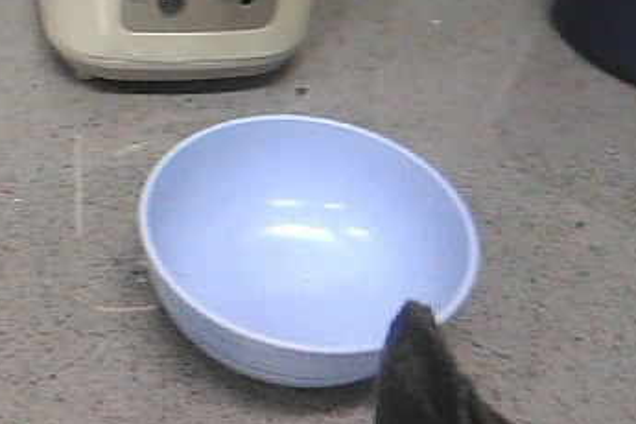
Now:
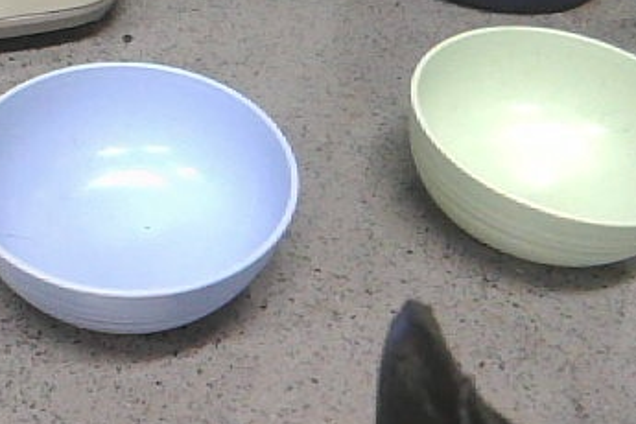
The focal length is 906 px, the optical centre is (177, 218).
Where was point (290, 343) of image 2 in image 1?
hidden
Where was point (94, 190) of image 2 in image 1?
[260, 238]
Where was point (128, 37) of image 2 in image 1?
[302, 90]
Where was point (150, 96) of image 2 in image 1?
[326, 153]
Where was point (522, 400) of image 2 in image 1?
out of view
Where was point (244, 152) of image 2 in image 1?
[416, 218]
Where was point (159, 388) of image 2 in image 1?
out of view
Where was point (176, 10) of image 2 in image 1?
[350, 67]
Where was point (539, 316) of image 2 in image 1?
out of view
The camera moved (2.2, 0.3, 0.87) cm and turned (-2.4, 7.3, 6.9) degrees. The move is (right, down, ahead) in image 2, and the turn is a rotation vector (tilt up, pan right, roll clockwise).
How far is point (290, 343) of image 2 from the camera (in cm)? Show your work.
In image 1: hidden, so can't triangulate
Depth by eye ≈ 37.0 cm
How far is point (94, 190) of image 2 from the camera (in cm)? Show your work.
In image 1: (260, 238)
Lens distortion: small
Corrected for the turn = (260, 238) rotated by (2.4, -7.3, -6.9) degrees = (144, 197)
Disparity in x = 144 - 94 = 50 px
Pixels from centre = 144 - 177 = -33 px
Depth = (focal length · move right - pixels from centre · move ahead) / disparity = (906 · 2.2 - (-33) · 0.87) / 50 = (1993.2 - (-28.71)) / 50 = 2021.91 / 50 = 40.4 cm
